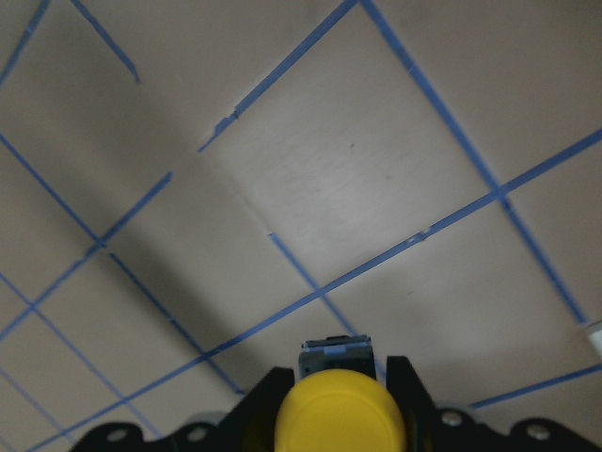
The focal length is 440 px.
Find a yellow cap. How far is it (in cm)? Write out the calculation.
Position in the image: (337, 410)
Edges: (279, 410), (399, 410)
Size in the image = 399 − 279 = 120 px
Actual size ≈ 3.6 cm
Depth = focal length × actual size / size in the image = 440 × 3.6 / 120 = 13.2 cm
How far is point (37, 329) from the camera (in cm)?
78.2
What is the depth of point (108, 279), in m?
0.671
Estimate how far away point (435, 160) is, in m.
0.456
